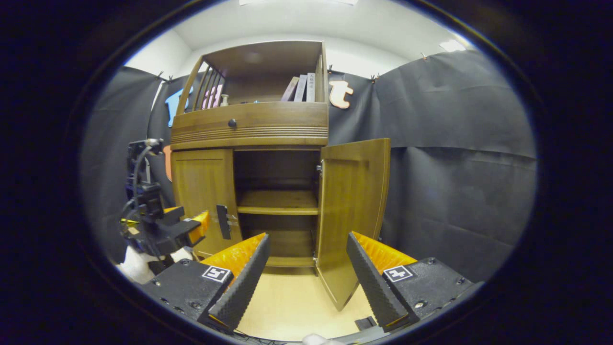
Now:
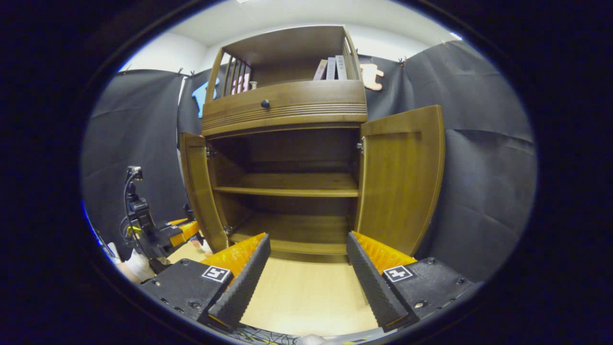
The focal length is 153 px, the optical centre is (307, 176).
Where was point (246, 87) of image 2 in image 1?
[218, 100]
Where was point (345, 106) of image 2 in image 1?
[307, 129]
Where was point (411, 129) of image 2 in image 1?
[361, 158]
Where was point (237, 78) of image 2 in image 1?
[210, 88]
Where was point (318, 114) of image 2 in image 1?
[281, 136]
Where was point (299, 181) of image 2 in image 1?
[262, 198]
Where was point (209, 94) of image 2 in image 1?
[181, 104]
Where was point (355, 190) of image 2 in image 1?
[315, 208]
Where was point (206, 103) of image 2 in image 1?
[177, 116]
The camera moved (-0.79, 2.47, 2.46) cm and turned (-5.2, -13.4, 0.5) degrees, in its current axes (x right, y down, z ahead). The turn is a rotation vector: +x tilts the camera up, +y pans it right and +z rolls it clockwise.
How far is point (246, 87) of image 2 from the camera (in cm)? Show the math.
In image 1: (218, 100)
Lens distortion: too large to triangulate
Depth by eye ≈ 70.6 cm
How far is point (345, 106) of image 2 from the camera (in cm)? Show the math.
In image 1: (307, 129)
Lens distortion: too large to triangulate
Depth by eye ≈ 36.8 cm
